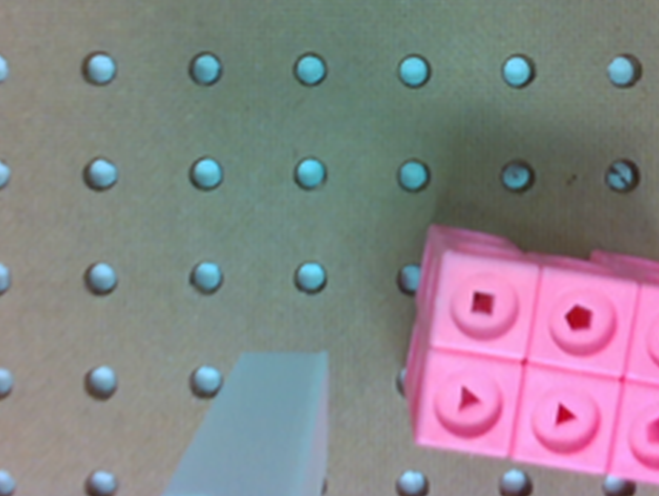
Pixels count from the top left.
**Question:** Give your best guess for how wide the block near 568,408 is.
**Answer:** 1.9 centimeters

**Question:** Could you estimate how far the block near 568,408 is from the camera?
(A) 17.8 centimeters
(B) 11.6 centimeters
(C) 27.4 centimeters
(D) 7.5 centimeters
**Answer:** A

